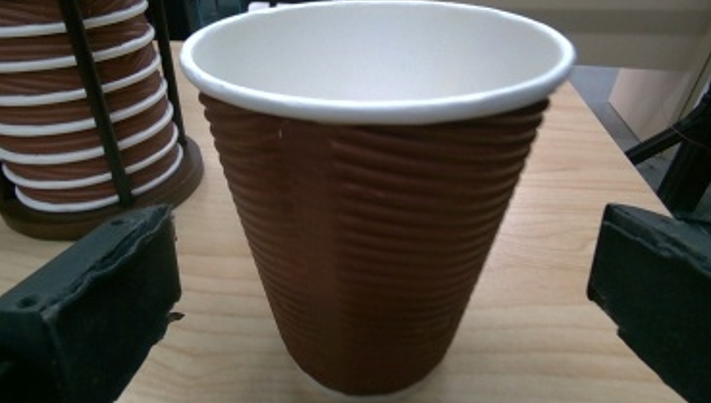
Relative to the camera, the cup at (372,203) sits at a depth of 3.1 inches.
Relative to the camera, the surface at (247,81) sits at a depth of 4.8 inches.
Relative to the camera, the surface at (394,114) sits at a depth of 2.6 inches.
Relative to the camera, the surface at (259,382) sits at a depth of 5.6 inches.
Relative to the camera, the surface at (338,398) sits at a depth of 5.5 inches.
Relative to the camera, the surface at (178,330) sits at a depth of 6.3 inches.
